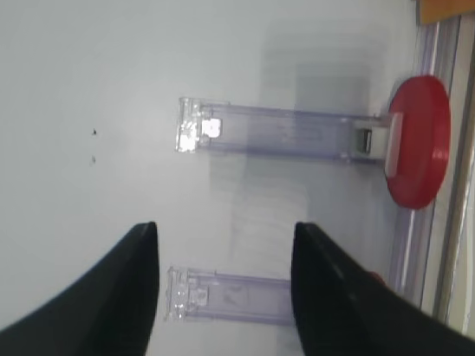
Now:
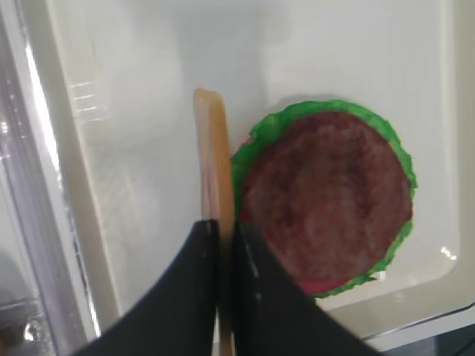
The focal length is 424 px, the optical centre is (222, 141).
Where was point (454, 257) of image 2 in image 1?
out of view
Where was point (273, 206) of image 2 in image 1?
out of view
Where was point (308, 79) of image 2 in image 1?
out of view
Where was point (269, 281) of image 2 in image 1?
on the gripper
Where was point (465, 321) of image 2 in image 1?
out of view
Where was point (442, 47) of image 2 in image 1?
out of view
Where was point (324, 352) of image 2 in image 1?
on the gripper
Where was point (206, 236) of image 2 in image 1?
on the gripper
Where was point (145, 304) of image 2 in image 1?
on the gripper
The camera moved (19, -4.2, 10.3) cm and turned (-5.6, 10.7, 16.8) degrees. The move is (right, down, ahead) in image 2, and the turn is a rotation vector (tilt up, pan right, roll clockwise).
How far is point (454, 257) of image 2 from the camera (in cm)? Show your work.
Match in image 1: out of view, so can't triangulate
Depth by eye ≈ 29.6 cm
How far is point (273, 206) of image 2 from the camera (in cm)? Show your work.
Match in image 1: out of view, so can't triangulate
Depth by eye ≈ 21.7 cm
